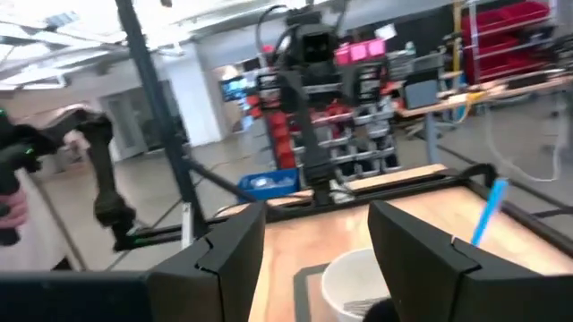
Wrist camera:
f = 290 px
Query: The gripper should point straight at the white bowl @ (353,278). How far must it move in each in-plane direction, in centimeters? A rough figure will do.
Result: Roughly 9 centimetres to the right and 28 centimetres down.
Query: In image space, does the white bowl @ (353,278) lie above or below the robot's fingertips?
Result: The white bowl @ (353,278) appears below the robot's fingertips in the photo.
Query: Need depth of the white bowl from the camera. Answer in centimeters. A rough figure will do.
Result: It's 47 centimetres away.
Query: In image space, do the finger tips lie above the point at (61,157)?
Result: No.
